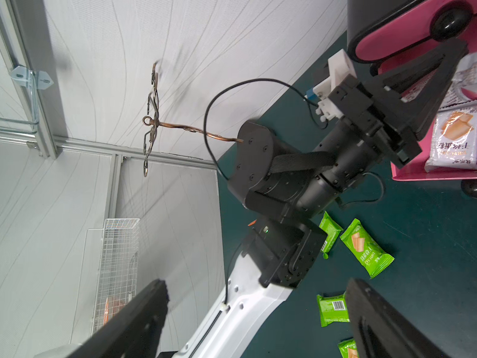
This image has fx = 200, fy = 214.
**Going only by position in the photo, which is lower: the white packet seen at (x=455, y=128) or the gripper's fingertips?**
The gripper's fingertips.

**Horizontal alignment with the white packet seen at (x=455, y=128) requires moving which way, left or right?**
Right.

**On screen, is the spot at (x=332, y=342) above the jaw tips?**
No.

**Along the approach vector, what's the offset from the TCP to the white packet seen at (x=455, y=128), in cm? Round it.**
Approx. 19 centimeters.

